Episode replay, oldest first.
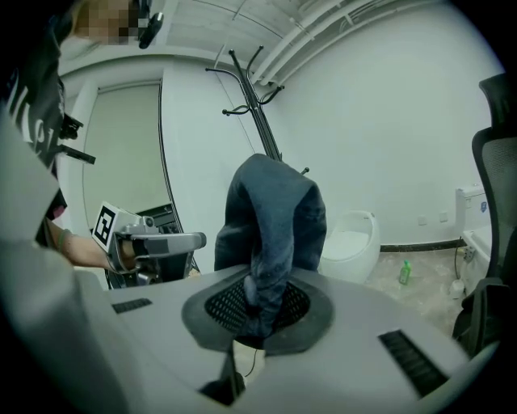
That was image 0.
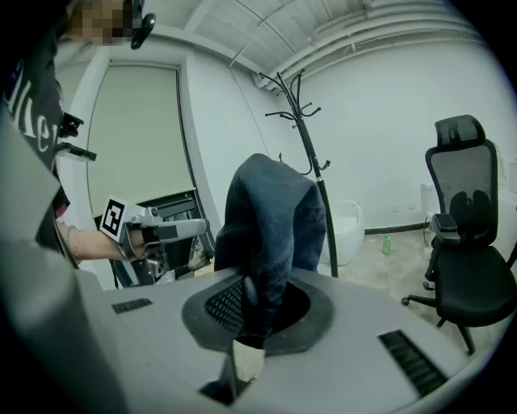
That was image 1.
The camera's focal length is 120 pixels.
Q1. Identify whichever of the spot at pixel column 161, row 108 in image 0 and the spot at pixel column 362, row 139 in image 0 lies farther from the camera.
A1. the spot at pixel column 362, row 139 in image 0

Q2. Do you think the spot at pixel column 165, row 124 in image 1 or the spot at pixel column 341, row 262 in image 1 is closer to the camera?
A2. the spot at pixel column 165, row 124 in image 1

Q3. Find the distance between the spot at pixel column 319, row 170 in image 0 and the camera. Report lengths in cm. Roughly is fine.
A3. about 147 cm

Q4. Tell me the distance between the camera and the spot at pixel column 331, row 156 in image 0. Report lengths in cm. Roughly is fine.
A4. about 128 cm

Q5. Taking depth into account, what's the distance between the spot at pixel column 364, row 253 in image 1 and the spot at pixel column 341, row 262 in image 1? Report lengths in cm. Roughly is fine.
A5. about 38 cm

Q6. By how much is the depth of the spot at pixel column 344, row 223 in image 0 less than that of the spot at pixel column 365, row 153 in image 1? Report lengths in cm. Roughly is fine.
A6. 17 cm

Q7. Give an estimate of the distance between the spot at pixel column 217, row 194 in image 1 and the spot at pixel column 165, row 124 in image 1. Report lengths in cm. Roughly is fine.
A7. about 80 cm

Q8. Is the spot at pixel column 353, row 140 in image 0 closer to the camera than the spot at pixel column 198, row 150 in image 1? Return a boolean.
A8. false

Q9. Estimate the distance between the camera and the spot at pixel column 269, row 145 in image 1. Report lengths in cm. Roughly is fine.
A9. about 140 cm

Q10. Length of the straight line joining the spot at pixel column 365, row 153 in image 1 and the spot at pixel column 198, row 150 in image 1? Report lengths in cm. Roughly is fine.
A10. about 191 cm

